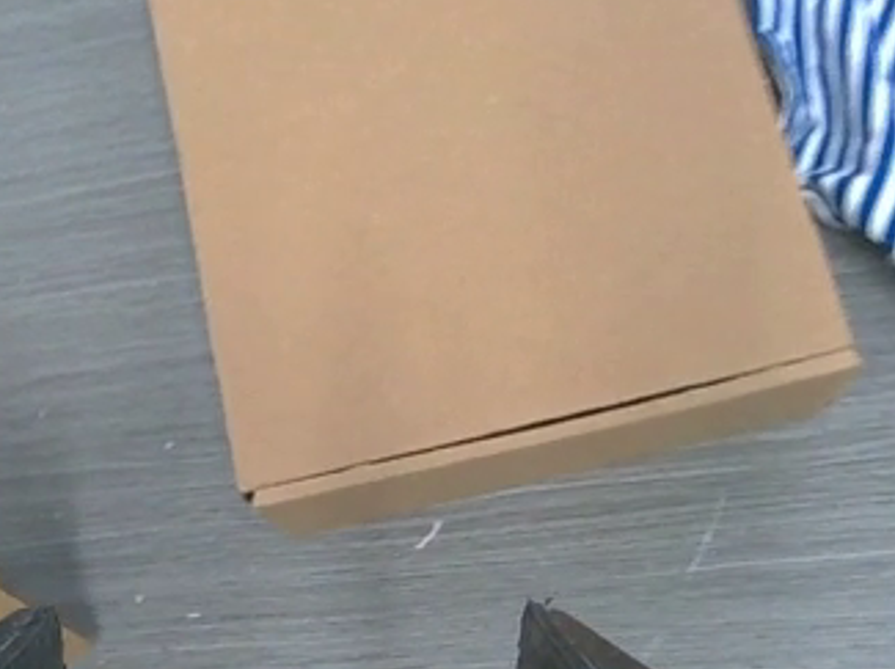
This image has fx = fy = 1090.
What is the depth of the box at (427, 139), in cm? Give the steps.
Physical size ≈ 18.1 cm
Edge pixels: (185, 184), (762, 78)
Size in the image = √((762 - 185)² + (184 - 78)²) = 587 px
Depth = focal length × physical size / size in the image = 1090 × 18.1 / 587 = 33.6 cm
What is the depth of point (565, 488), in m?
0.371
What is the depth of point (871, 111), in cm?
35.4
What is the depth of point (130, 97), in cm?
43.5
